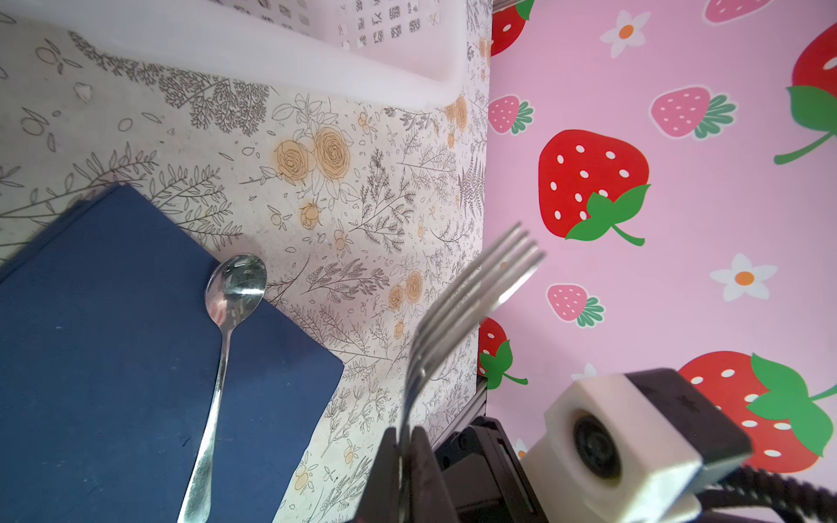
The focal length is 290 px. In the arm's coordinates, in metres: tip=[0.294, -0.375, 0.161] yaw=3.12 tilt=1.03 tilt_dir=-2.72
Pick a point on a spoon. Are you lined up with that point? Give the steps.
Spoon: at (229, 317)
Spot straight below the gripper: (197, 353)
Error right in the image ≈ 0.019 m
Error up in the image ≈ 0.017 m
Image right, in the arm's axes = (cos(yaw), sin(yaw)) = (cos(3.12), sin(3.12)) = (-1.000, 0.022)
Image up, in the arm's axes = (-sin(yaw), cos(yaw)) = (-0.022, -1.000)
Move = error right × image right + error up × image up = 0.019 × (-1.000, 0.022) + 0.017 × (-0.022, -1.000) = (-0.019, -0.017) m
New position = tip + move = (0.294, -0.375) + (-0.019, -0.017) = (0.275, -0.392) m
Length of the move = √((-0.019)² + (-0.017)²) = 0.025 m
Lined up (within 0.02 m)? 0.025 ≥ 0.02, so no
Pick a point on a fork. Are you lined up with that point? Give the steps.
Fork: at (457, 307)
Spot straight below the gripper: (197, 353)
Error right in the image ≈ 0.004 m
Error up in the image ≈ 0.042 m
Image right, in the arm's axes = (cos(yaw), sin(yaw)) = (cos(3.12), sin(3.12)) = (-1.000, 0.022)
Image up, in the arm's axes = (-sin(yaw), cos(yaw)) = (-0.022, -1.000)
Move = error right × image right + error up × image up = 0.004 × (-1.000, 0.022) + 0.042 × (-0.022, -1.000) = (-0.005, -0.042) m
New position = tip + move = (0.294, -0.375) + (-0.005, -0.042) = (0.289, -0.417) m
Length of the move = √((-0.005)² + (-0.042)²) = 0.042 m
Lined up (within 0.02 m)? 0.042 ≥ 0.02, so no
